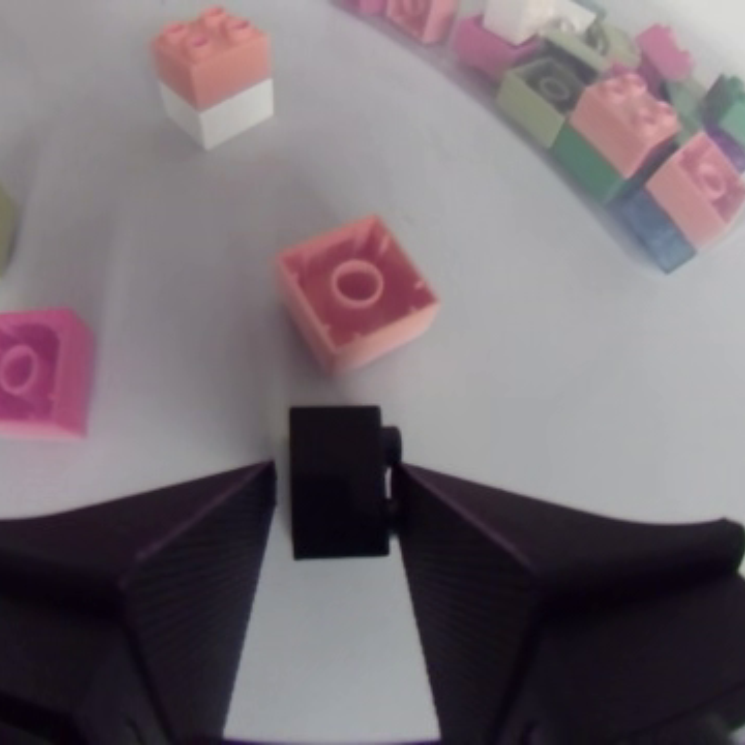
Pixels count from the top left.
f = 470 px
What depth does the camera see the small black brick at [340, 481] at in cm? Number only.
9.7

At what distance from the camera does the loose red brick at [359, 294] appear in cm? Number only.
12.2

How wide should I open the fingers to get around the small black brick at [340, 481] in cm? Number only.
2.0

What's the as-the-crow-flies distance from the orange-on-white brick at [214, 75] to the small black brick at [340, 481] in cm? Number only.
13.0

Give me the longest visible dimension of the small black brick at [340, 481]. Use cm. Number only.
3.3

